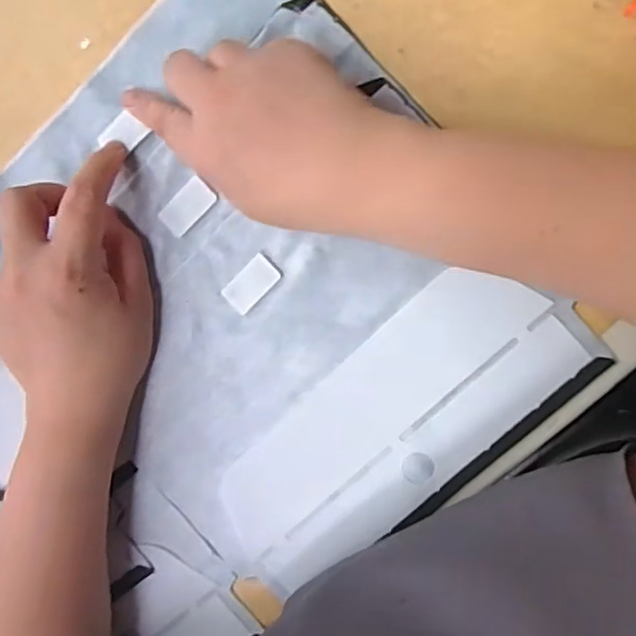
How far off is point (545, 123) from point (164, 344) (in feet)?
0.797

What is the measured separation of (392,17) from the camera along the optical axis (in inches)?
12.99

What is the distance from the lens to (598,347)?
0.321 m

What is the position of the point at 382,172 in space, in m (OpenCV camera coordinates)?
(0.028, -0.063, 0.270)

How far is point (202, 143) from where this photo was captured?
294mm

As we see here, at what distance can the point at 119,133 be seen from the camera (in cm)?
35.6

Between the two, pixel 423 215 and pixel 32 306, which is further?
pixel 32 306

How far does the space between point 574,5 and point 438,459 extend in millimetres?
244

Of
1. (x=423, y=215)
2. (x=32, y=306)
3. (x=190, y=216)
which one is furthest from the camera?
(x=190, y=216)

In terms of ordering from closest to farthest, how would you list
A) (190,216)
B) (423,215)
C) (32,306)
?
(423,215) → (32,306) → (190,216)

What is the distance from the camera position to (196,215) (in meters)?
0.351

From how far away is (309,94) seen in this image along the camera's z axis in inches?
10.95

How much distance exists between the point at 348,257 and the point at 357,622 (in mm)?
182

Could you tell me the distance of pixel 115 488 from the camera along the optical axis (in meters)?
0.366

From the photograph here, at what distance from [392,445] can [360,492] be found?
3.3 centimetres

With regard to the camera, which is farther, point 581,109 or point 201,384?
point 201,384

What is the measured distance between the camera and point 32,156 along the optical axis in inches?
14.44

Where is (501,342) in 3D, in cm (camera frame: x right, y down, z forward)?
(9.9, 1.3, 32.8)

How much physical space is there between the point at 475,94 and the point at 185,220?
0.171m

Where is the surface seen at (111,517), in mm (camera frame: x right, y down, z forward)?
(-123, 120, 366)

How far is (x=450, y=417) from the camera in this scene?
33.6 centimetres

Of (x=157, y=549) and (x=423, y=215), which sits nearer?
(x=423, y=215)
